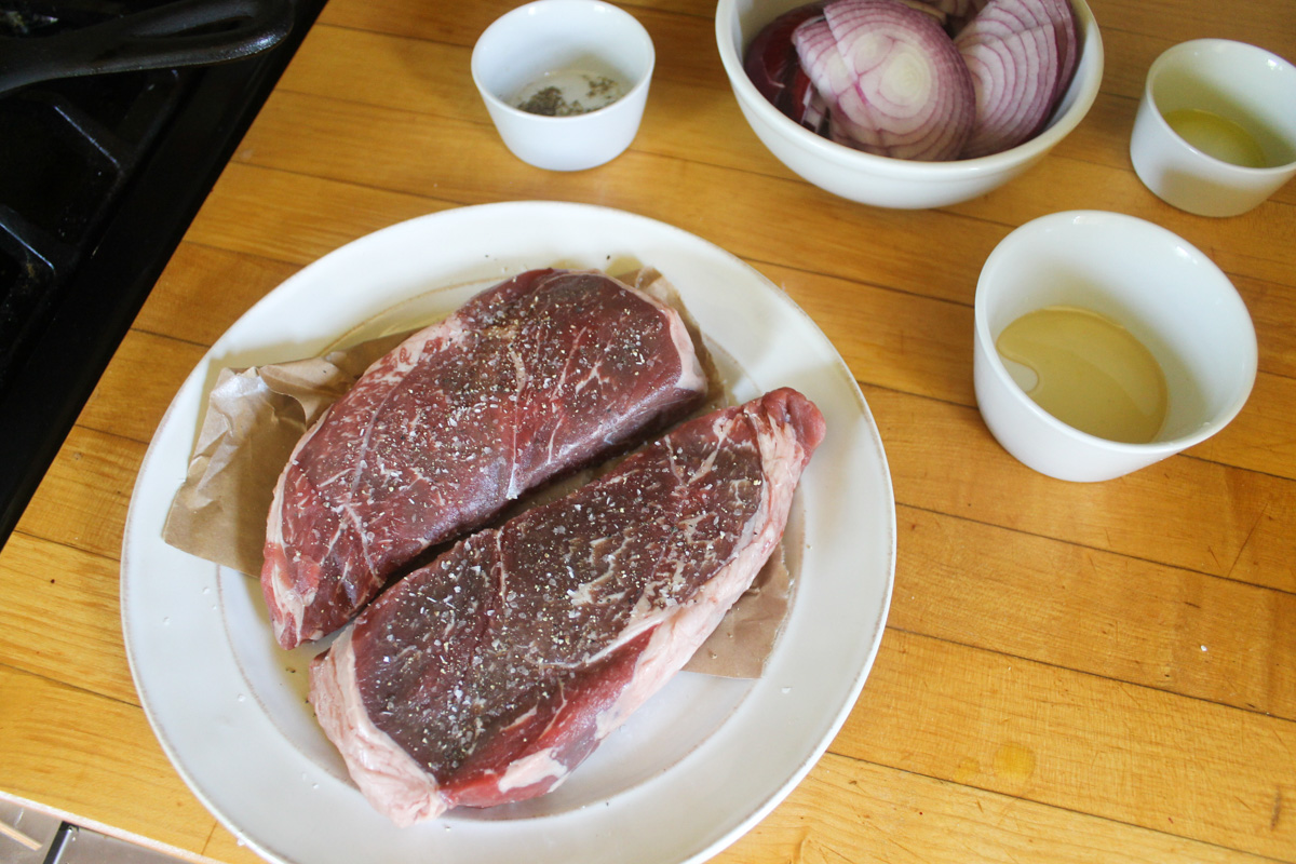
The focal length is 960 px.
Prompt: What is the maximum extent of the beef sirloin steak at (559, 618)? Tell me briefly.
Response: Probably 19.0 cm.

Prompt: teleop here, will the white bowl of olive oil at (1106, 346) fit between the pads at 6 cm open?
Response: No

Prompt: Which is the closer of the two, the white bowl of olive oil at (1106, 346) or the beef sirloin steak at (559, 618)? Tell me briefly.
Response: Should be the beef sirloin steak.

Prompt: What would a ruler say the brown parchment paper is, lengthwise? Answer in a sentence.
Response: It's 21.5 cm long.

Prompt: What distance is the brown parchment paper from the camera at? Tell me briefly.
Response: Maybe 35.8 cm.

